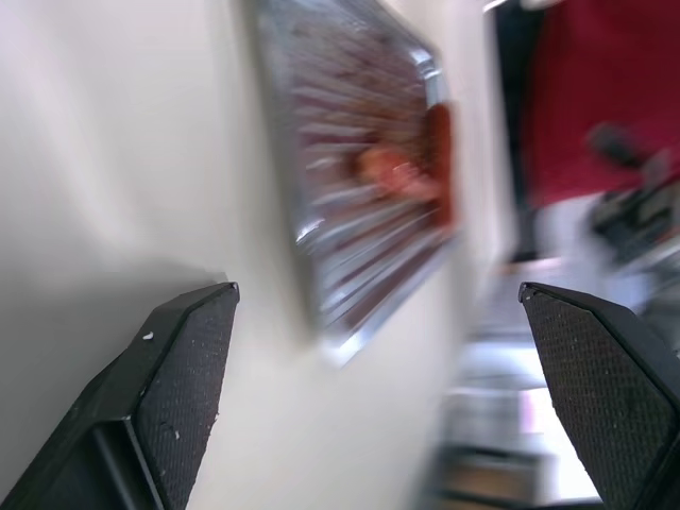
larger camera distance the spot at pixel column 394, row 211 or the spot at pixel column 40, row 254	the spot at pixel column 394, row 211
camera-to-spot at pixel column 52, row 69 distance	3 inches
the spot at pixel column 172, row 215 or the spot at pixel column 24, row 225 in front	the spot at pixel column 24, row 225
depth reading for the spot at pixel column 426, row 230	9 inches
